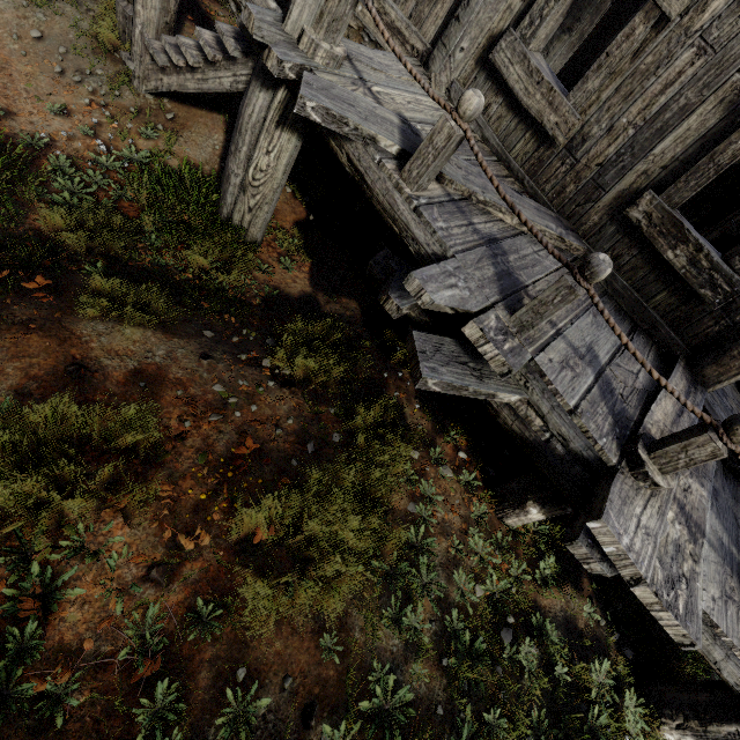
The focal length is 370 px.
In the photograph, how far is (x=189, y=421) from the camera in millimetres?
2809

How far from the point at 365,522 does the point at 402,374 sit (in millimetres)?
2030

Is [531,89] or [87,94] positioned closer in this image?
[531,89]

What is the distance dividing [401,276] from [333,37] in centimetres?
221

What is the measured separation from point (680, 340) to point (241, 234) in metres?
5.40

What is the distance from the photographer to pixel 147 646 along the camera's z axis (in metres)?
2.05

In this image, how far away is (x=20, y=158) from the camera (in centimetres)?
413

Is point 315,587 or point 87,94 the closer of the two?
point 315,587

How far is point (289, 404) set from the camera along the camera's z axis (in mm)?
3469

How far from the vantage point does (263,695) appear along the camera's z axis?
85.4 inches

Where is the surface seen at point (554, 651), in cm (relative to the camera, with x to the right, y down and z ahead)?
(167, 254, 334)

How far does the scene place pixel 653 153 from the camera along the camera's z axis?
12.4 feet

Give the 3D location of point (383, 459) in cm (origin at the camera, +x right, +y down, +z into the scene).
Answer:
(12, 80, 332)

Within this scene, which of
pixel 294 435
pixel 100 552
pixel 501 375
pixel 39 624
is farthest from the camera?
pixel 294 435

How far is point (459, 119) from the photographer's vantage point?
278 cm

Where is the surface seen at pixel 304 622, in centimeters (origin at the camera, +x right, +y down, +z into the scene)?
(-40, 155, 227)

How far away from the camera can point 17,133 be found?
4297 mm

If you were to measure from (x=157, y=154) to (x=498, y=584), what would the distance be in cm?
649

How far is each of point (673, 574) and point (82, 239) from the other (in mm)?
5963

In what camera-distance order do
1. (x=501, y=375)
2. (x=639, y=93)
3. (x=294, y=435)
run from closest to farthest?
(x=501, y=375) → (x=294, y=435) → (x=639, y=93)

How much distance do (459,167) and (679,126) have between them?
2166 mm

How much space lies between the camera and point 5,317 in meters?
2.71

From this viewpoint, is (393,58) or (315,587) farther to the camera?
(393,58)
